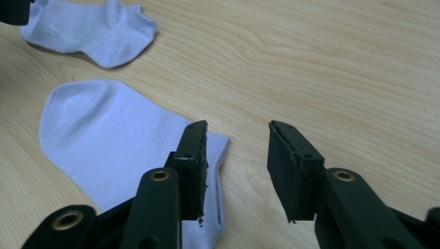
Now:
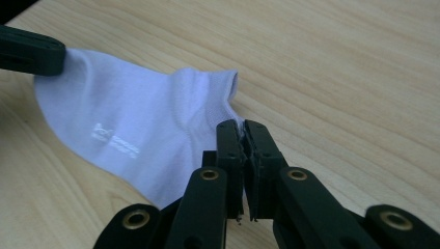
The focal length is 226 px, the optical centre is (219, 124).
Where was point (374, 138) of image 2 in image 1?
[212, 23]
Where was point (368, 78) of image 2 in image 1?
out of view
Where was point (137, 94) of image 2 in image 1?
[81, 15]
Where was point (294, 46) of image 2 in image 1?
out of view
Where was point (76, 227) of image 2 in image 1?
[34, 78]
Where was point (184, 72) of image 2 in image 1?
[112, 0]
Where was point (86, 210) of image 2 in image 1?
[42, 70]
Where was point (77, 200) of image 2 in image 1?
[36, 67]
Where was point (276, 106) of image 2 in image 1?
[165, 15]
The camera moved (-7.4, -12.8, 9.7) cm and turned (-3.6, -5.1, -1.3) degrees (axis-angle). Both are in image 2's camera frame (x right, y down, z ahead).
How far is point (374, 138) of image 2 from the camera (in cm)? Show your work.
Match in image 1: (212, 23)
Lens distortion: small
Corrected for the turn = (212, 23) rotated by (3.6, 5.1, 1.3) degrees = (235, 5)
Parallax in x = 235 - 374 = -139 px
Pixels from centre = 235 - 219 = 16 px
Depth = (focal length × move right - pixels from centre × move ahead) / parallax = (226 × (-7.4) - 16 × 9.7) / (-139) = (-1672.4 - 155.2) / (-139) = -1827.6 / (-139) = 13.1 cm
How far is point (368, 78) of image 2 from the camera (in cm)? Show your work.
Match in image 1: out of view, so can't triangulate
Depth ≈ 15.0 cm
